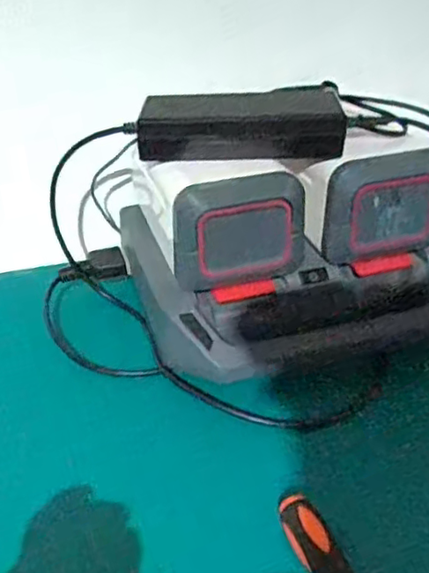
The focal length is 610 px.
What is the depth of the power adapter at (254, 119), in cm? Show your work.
Opposite edges: (136, 126), (346, 122)
True span ≈ 18.1 cm
Span in pixels = √((346 - 136)² + (126 - 122)²) = 210 px
Depth = focal length · true span / span in pixels = 610 · 18.1 / 210 = 52.6 cm
